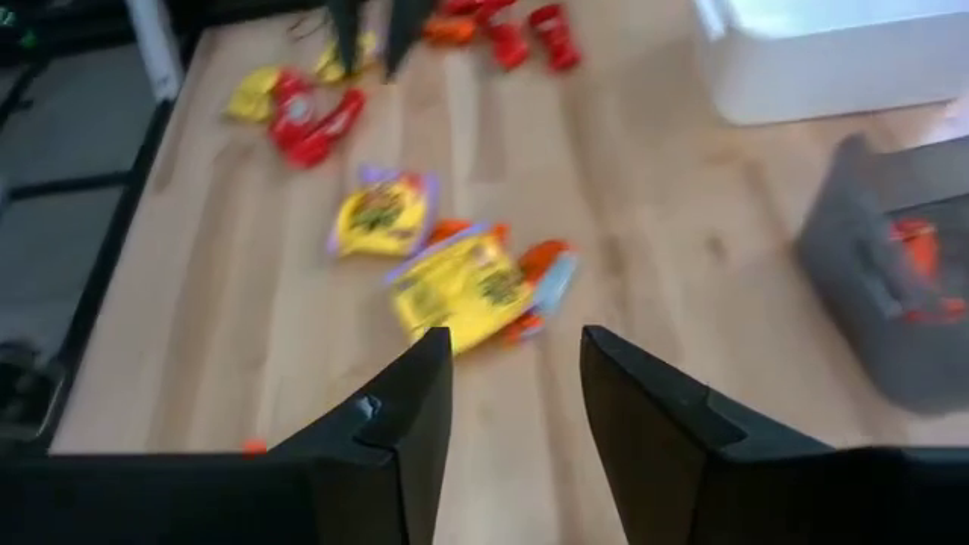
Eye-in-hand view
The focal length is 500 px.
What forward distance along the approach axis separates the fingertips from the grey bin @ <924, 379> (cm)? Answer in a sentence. The fingertips would draw even with the grey bin @ <924, 379> after a forward move of 10.2 centimetres.
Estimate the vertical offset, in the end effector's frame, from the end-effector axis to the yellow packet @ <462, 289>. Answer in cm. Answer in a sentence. The gripper's vertical error to the yellow packet @ <462, 289>, expressed in its own frame, is 6.3 centimetres down.
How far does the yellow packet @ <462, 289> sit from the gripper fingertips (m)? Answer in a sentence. The Euclidean distance from the gripper fingertips to the yellow packet @ <462, 289> is 0.195 metres.
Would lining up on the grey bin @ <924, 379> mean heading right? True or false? true
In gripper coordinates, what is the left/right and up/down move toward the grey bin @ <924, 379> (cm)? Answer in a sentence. Aligning the claw with the grey bin @ <924, 379> in the tool frame takes 19.7 centimetres right and 7.4 centimetres down.
